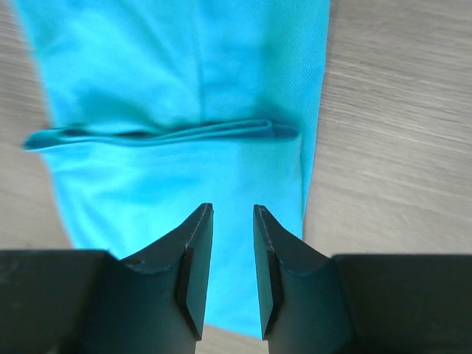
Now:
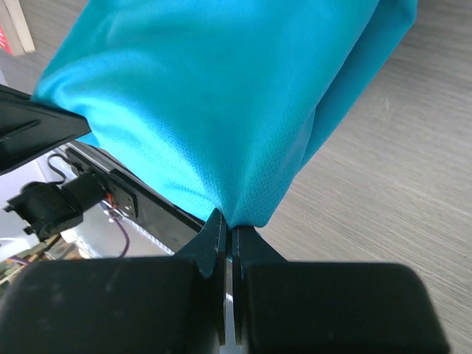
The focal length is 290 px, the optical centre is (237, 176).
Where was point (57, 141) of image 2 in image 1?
moved
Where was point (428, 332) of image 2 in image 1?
on the gripper
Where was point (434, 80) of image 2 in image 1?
[321, 188]
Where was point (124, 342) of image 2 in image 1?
on the gripper
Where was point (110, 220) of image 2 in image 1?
out of view
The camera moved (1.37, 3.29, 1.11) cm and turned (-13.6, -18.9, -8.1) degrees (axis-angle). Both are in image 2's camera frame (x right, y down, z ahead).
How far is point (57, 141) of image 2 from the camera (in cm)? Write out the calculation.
Match in image 1: it moved, so can't triangulate
Depth by eye ~ 23.3 cm
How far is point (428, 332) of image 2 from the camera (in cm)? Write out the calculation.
Match in image 1: it moves with the camera, so can't triangulate
Depth by eye ~ 3.0 cm
